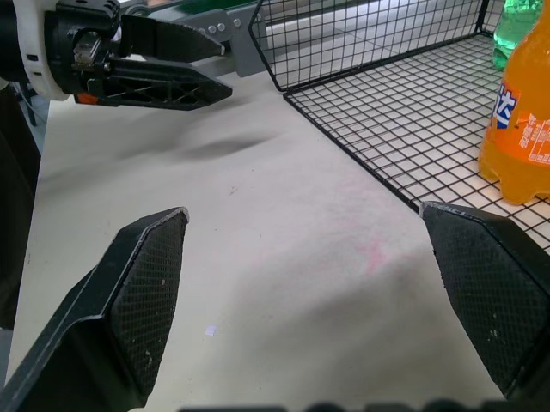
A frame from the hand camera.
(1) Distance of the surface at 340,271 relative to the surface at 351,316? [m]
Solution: Best guess: 0.026 meters.
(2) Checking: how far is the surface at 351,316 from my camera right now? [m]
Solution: It's roughly 0.159 meters from the lens.
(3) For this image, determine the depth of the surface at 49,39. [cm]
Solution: It's roughly 18.7 centimeters from the lens.
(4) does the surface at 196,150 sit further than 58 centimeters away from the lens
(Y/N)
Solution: N
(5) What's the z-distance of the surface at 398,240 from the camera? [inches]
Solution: I'd say 7.5 inches.
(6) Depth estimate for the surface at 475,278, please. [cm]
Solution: Looks like 7.7 centimeters.
